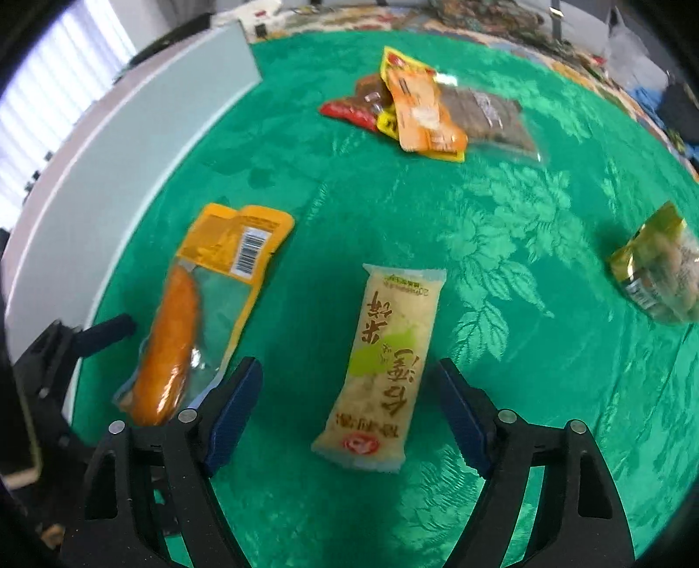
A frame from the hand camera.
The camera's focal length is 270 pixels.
Operator: is the spot at (289, 269) closer than 90 millimetres to the camera
Answer in JSON.
Robot: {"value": false}
Operator: Give me the depth of the spot at (263, 298). Measure in mm. A rough figure will do. Answer in JSON.
Robot: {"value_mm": 142}
Operator: Checking: how far is the spot at (162, 161) from my camera right now, in mm? A rough figure will do. Answer in JSON.
Robot: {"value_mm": 187}
Operator: The spot at (442, 107) vs the spot at (275, 516): is the first one farther from the camera? Answer in JSON.
Robot: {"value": true}
Operator: Estimate the camera's range to the spot at (251, 233). Measure in mm. A rough figure will do. Answer in JSON.
Robot: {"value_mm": 149}
